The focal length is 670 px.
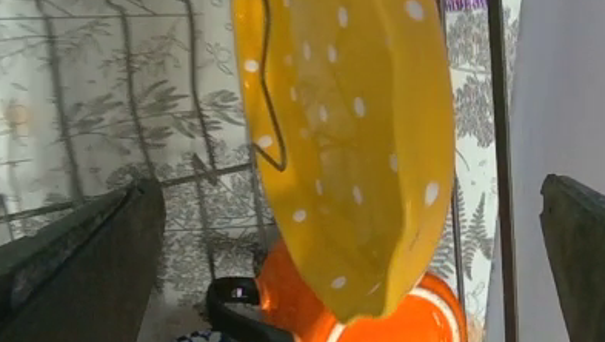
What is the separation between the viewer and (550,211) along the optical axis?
5.48 inches

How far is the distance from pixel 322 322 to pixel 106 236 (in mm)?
197

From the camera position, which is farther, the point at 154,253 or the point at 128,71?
the point at 128,71

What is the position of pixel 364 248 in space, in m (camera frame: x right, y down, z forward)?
(0.022, 0.027, 0.238)

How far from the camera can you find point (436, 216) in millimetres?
206

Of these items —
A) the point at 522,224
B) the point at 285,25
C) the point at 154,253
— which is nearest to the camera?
the point at 154,253

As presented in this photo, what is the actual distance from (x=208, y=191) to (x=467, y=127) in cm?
16.9

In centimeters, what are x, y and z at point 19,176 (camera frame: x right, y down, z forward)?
(-14.2, 0.2, 35.0)

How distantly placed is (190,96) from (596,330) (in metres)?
0.282

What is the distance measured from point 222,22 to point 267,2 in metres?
0.091

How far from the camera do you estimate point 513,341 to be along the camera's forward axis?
0.474 meters

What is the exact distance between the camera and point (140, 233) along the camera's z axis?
5.42 inches

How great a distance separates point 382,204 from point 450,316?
0.425 feet

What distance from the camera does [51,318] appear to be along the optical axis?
101 millimetres

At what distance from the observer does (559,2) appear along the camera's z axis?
0.418 metres

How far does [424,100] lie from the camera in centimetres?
19.1

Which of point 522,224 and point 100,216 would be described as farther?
point 522,224

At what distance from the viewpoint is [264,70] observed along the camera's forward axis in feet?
0.986

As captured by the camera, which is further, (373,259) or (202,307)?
(202,307)

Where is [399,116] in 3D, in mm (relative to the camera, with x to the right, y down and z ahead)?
(28, -16, 189)

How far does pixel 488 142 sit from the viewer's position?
0.432 metres

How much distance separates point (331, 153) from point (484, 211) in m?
0.233

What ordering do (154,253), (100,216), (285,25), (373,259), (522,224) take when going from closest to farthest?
(100,216) → (154,253) → (373,259) → (285,25) → (522,224)
